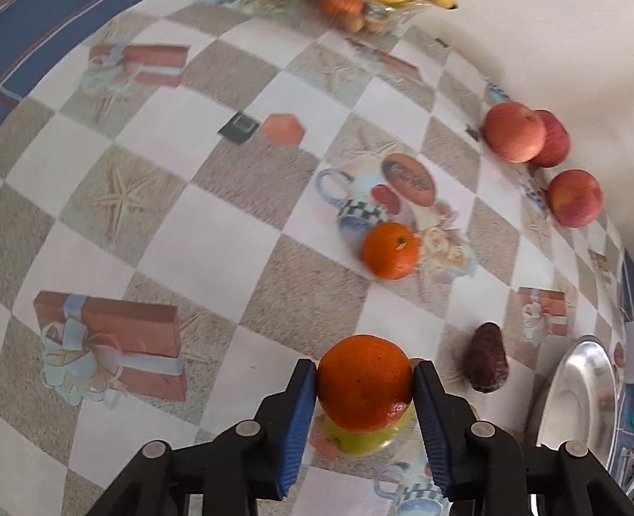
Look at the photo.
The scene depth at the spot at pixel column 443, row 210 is 0.25 m.
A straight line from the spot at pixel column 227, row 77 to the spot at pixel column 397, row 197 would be 0.16 m long.
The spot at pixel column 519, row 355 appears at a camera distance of 0.24 m.
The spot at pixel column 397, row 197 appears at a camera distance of 0.23 m.
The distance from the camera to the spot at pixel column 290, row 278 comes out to 0.19 m.
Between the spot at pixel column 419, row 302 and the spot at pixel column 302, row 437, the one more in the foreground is the spot at pixel column 302, row 437.
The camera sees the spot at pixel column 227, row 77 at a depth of 0.21 m.
